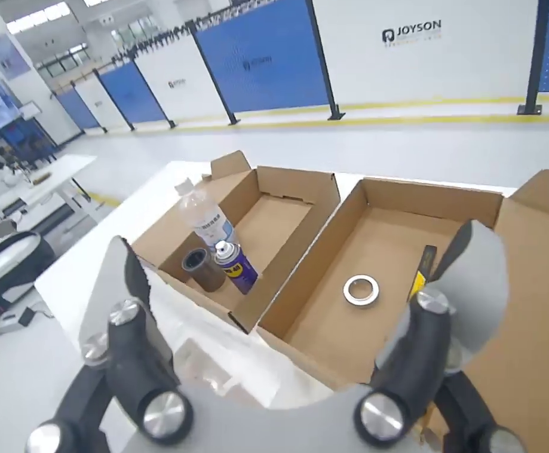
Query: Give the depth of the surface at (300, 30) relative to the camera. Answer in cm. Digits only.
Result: 235.7
